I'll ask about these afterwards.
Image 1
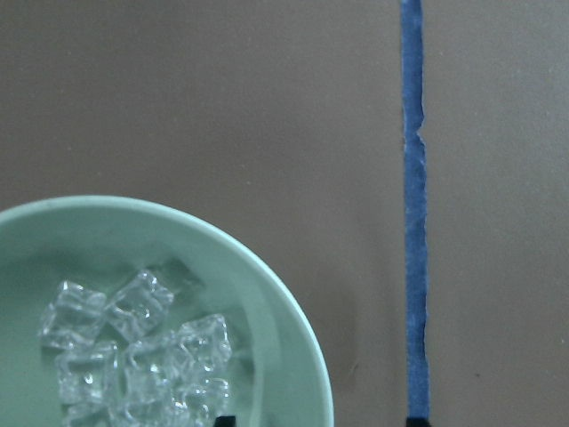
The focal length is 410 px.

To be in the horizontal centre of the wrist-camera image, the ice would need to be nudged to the right.
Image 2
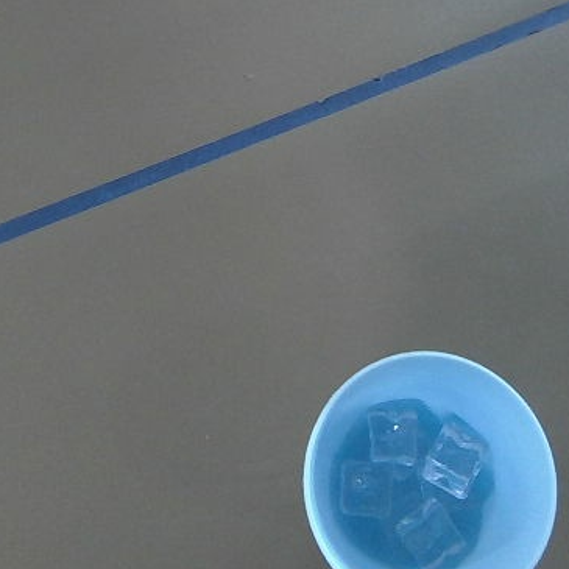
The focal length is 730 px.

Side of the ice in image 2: right.
